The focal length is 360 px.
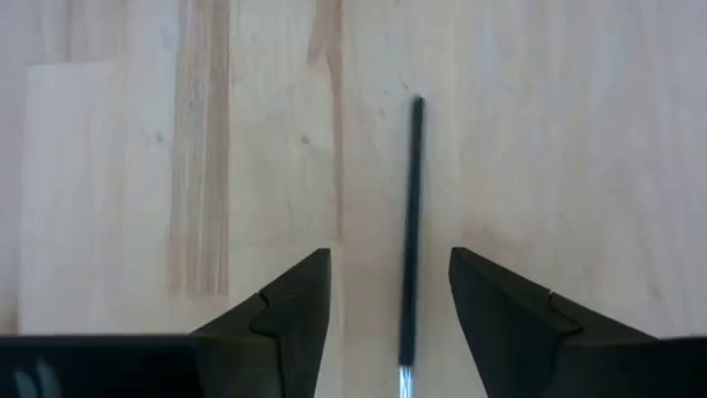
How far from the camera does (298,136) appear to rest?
143 millimetres

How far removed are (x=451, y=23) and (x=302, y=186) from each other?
0.281 feet

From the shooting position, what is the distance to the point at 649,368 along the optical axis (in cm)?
4.2

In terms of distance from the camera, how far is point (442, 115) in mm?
138

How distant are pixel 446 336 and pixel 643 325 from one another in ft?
0.23

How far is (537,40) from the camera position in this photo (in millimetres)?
135

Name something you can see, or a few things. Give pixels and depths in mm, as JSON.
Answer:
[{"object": "thin dark brush", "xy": [413, 199], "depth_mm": 139}]

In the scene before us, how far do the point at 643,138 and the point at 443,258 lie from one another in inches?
3.36

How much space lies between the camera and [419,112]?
0.14 meters

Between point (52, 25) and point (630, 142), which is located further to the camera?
point (52, 25)

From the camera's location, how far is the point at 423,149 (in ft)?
0.46

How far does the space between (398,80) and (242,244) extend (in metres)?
0.09

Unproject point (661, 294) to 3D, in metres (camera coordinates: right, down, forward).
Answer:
(0.111, 0.034, 0.130)

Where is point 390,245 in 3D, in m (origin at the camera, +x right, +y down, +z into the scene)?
(0.014, 0.017, 0.139)

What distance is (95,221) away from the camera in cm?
15.1

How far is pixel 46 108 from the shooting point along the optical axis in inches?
6.07
